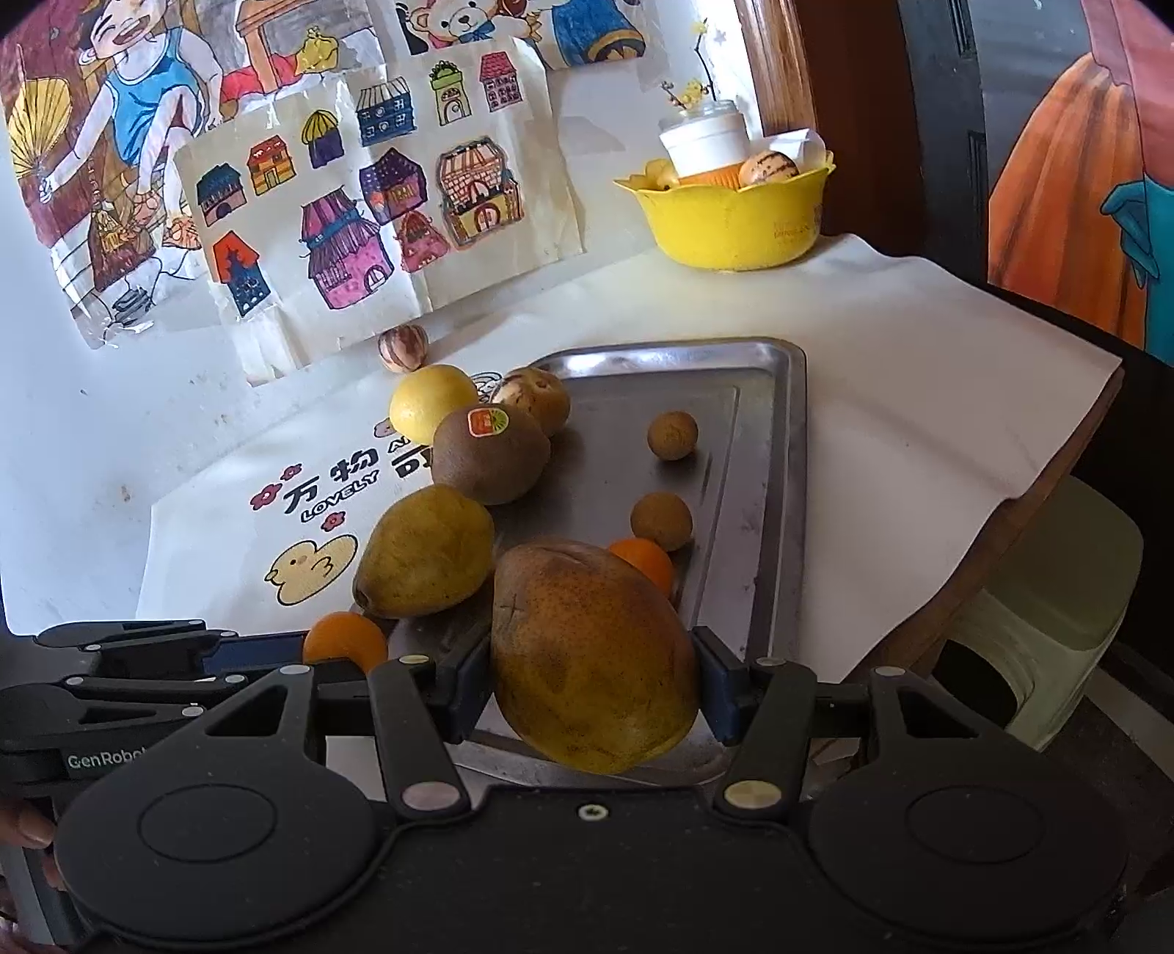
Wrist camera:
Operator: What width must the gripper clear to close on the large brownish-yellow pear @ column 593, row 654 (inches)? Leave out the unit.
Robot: 1.7
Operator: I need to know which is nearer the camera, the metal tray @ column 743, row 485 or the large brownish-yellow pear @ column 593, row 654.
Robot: large brownish-yellow pear
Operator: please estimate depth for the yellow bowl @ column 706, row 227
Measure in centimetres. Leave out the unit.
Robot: 43.3
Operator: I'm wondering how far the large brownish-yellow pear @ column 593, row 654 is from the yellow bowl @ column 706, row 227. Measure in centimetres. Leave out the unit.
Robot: 43.6
